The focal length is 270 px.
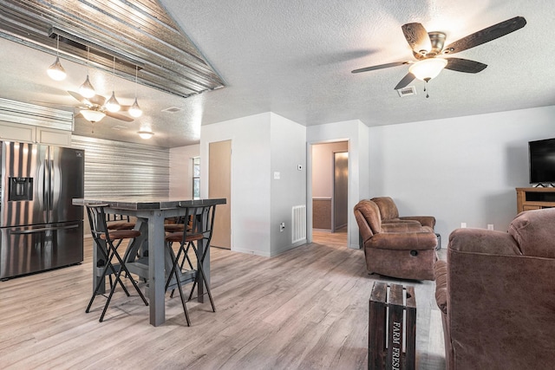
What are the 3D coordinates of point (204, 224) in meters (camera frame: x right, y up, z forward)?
(-0.75, -0.41, 2.74)

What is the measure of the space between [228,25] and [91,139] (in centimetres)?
604

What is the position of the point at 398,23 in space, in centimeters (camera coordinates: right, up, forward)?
(97, 129, 215)

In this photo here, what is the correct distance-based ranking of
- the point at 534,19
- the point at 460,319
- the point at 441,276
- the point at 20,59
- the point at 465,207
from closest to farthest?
the point at 460,319
the point at 441,276
the point at 534,19
the point at 20,59
the point at 465,207

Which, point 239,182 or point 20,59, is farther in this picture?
point 239,182

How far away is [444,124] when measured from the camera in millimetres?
5051

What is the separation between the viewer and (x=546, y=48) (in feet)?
8.34

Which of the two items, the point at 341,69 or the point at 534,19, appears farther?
the point at 341,69

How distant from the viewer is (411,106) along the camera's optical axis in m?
4.33

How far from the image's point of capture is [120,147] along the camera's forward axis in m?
7.16

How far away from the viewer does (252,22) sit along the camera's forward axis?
213 centimetres

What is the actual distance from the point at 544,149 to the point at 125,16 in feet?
18.3

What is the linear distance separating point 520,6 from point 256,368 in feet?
10.3

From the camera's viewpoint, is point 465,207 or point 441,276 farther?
point 465,207

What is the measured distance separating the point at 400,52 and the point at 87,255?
219 inches

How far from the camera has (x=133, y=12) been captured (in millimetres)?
1993

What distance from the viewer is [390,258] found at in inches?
128

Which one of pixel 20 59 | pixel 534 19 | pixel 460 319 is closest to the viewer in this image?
pixel 460 319

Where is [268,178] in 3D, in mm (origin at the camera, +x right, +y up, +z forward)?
(-153, 116, 4516)

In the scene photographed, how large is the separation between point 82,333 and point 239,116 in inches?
145

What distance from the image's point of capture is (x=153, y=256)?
7.29 ft

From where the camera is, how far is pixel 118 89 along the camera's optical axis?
3516mm

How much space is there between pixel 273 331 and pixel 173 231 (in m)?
1.61
